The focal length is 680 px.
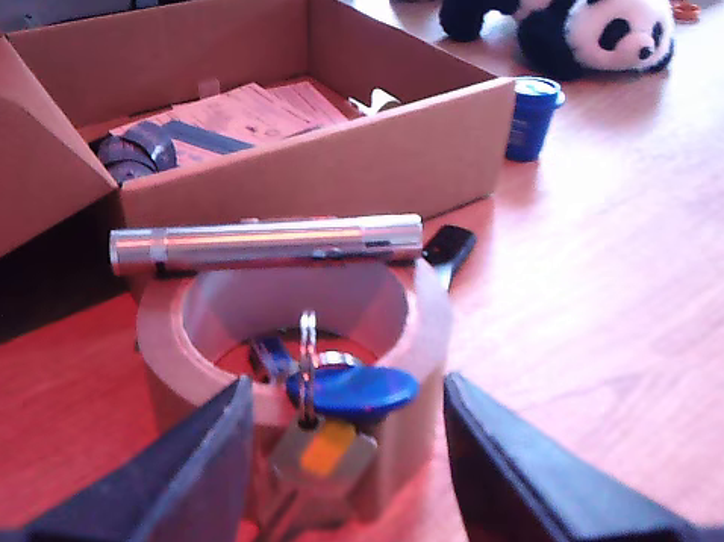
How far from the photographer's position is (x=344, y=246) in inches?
9.45

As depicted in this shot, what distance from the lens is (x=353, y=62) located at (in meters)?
0.452

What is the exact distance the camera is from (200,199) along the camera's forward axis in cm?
27.0

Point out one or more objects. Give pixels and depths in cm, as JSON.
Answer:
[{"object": "brown tape roll", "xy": [185, 338], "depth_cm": 21.5}, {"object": "open cardboard box", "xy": [329, 165], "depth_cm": 30.0}, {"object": "keys", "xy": [332, 395], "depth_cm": 18.6}, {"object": "silver tube", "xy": [265, 246], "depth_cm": 23.6}]

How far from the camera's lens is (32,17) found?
0.543 metres

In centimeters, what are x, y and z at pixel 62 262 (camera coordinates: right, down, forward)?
(-14.2, -0.4, 32.1)

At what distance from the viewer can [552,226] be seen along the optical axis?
1.190 ft

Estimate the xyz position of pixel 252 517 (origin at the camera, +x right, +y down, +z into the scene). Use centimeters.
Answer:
(-3.5, 7.7, 21.7)

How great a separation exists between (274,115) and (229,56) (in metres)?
0.058

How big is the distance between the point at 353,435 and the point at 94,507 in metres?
0.110

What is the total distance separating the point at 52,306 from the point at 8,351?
3.0 cm

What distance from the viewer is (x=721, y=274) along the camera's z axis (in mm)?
333

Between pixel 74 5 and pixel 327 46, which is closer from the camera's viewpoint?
pixel 327 46

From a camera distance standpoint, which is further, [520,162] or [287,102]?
[287,102]

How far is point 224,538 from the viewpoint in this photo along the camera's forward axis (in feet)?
0.360

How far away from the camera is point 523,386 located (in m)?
0.271

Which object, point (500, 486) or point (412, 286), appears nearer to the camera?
point (500, 486)

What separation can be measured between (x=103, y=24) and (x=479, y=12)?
0.314 metres
